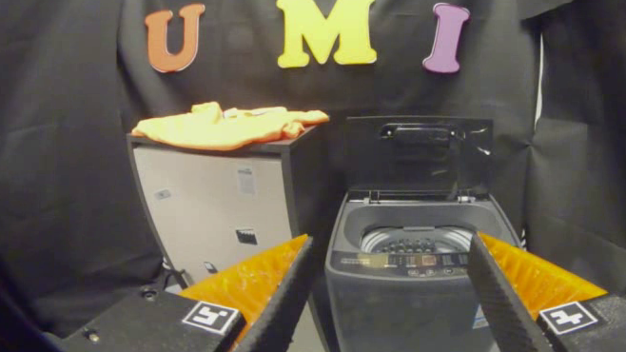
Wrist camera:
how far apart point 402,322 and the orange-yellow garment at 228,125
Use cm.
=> ~57 centimeters
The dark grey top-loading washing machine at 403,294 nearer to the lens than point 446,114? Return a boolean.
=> True
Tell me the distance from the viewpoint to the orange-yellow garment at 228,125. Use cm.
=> ~59 centimeters
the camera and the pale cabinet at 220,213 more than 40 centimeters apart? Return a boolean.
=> True
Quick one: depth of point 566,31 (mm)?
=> ~579 millimeters
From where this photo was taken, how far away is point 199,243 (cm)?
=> ~63 centimeters
